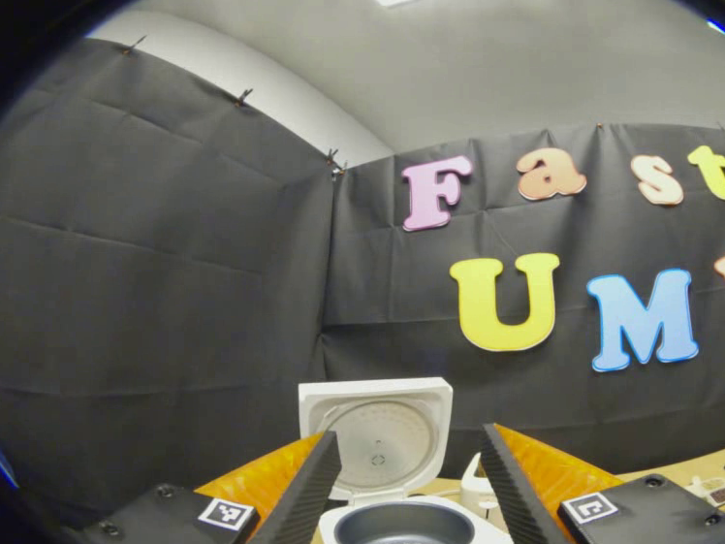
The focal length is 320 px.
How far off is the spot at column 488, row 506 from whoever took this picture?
35.9 centimeters

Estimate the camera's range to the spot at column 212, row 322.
86.8 centimeters

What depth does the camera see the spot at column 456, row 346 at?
91.9 centimeters

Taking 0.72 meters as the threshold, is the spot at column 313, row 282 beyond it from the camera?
yes

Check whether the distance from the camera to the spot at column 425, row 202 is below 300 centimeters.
yes

